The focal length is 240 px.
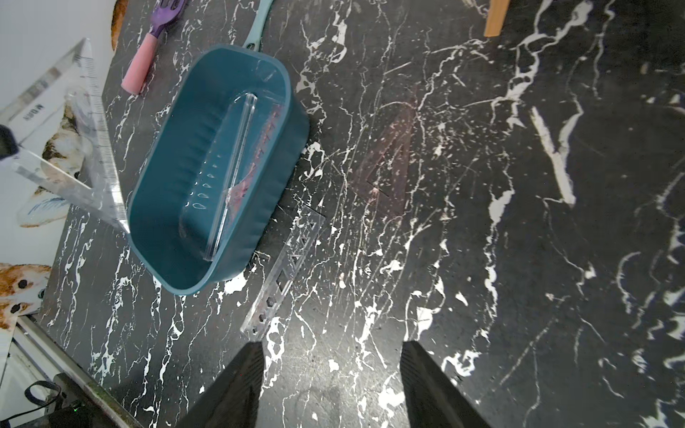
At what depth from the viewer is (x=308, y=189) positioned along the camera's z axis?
0.282 m

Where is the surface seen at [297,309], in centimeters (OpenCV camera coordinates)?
(-3.9, 9.5, 26.6)

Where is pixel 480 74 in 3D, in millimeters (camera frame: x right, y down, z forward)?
(140, -126, 226)

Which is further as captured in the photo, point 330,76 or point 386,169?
point 330,76

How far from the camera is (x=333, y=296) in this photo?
0.251 m

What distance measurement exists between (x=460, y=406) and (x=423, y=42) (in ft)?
0.969

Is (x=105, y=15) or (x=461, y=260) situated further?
(x=105, y=15)

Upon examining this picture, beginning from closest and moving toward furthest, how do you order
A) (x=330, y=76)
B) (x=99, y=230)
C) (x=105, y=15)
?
1. (x=330, y=76)
2. (x=99, y=230)
3. (x=105, y=15)

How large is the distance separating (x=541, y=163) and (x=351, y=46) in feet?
0.754

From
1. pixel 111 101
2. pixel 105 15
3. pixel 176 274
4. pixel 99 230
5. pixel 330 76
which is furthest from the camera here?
pixel 105 15

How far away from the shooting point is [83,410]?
36.2 cm

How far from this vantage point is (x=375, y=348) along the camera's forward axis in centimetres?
22.8

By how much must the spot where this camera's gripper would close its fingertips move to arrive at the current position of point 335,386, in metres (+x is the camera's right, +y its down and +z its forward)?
(-0.002, 0.106, 0.143)

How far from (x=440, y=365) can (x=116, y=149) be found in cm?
61.7

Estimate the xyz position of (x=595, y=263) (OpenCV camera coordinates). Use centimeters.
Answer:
(19.5, 3.2, 17.7)

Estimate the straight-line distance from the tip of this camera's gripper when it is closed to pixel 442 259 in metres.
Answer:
0.155

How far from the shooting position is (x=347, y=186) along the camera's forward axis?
0.863 feet

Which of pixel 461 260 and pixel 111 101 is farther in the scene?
pixel 111 101

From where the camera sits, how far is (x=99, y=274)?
0.425 metres

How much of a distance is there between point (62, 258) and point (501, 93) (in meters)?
0.774

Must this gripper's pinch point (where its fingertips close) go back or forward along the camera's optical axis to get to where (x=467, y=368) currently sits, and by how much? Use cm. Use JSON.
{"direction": "back", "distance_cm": 2.1}

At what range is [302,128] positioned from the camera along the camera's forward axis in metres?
0.267

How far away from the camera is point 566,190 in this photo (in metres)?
0.189

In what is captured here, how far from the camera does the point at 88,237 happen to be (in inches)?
17.98

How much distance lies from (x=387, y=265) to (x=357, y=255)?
0.032 meters

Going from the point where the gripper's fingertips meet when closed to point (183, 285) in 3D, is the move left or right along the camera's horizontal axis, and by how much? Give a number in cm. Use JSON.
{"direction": "left", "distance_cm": 16.3}

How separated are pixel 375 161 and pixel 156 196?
29.8 cm
